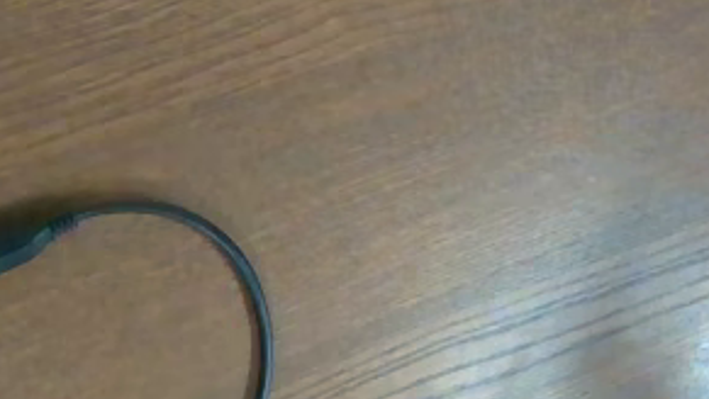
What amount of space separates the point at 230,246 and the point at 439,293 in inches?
3.93

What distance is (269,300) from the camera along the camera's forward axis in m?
0.34

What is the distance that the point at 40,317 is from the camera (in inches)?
12.40

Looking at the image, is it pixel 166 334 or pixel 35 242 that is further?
pixel 166 334

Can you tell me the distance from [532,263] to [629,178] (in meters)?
0.07

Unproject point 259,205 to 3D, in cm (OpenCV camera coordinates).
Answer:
(-4.2, 0.3, 34.4)

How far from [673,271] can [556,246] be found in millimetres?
65

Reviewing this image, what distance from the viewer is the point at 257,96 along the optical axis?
34.6cm

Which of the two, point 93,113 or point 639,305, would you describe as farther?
point 639,305

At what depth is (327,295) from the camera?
13.88 inches

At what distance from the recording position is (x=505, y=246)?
37.9 centimetres

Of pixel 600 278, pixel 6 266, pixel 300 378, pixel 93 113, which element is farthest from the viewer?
pixel 600 278

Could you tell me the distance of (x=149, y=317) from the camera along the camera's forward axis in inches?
12.94

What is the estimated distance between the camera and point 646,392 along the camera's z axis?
401mm

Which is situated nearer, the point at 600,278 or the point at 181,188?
the point at 181,188

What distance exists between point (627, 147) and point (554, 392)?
123 millimetres

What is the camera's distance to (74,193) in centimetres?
32.1

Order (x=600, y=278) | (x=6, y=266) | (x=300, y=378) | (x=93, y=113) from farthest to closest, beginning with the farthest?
(x=600, y=278) > (x=300, y=378) > (x=93, y=113) > (x=6, y=266)

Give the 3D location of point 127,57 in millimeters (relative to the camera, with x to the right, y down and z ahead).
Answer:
(-96, -60, 329)

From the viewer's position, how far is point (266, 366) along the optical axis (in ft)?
1.12

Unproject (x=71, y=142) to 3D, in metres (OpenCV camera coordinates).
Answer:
(-0.118, -0.024, 0.321)

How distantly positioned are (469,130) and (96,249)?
0.577 feet

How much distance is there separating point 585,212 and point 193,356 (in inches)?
7.77
